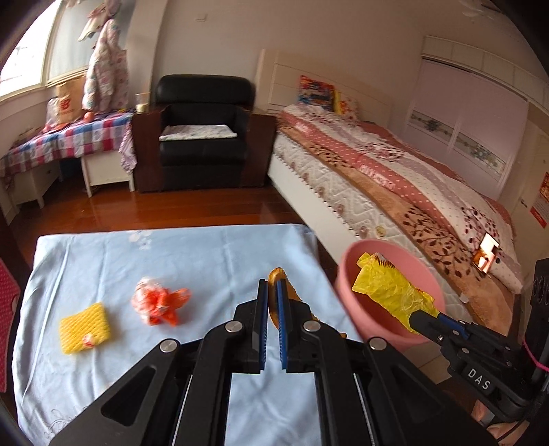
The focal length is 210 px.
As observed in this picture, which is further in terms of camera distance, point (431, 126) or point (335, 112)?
point (431, 126)

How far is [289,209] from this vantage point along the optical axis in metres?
1.42

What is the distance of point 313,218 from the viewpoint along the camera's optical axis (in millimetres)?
1073

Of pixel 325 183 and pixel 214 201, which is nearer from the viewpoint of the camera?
pixel 325 183

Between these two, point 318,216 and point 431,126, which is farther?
point 431,126

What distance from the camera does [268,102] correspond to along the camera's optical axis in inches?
64.76

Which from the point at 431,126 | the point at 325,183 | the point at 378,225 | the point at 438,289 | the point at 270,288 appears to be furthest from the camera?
the point at 431,126

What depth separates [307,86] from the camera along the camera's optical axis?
1.57m

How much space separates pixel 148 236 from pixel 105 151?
3.907 ft

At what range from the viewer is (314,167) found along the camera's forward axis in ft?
3.30

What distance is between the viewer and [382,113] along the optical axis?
212.8cm

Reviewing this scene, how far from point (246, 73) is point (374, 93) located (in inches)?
60.78

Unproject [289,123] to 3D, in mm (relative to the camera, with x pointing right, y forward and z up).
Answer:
(109, 1277, 730)

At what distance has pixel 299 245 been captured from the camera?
14.31 inches

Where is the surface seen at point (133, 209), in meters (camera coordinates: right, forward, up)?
(-0.862, 1.095, 0.148)

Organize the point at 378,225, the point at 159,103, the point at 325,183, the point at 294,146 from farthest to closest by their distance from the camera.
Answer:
the point at 159,103 > the point at 294,146 > the point at 325,183 > the point at 378,225

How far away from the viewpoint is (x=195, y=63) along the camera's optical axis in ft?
4.22

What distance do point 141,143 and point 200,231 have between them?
3.501 feet

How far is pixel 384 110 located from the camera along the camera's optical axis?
6.901ft

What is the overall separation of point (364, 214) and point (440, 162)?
145.8 centimetres

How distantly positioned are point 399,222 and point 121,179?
1.58 m

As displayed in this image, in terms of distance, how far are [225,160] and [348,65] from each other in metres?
1.77

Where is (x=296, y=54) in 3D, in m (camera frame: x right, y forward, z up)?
(0.217, 1.421, 1.650)
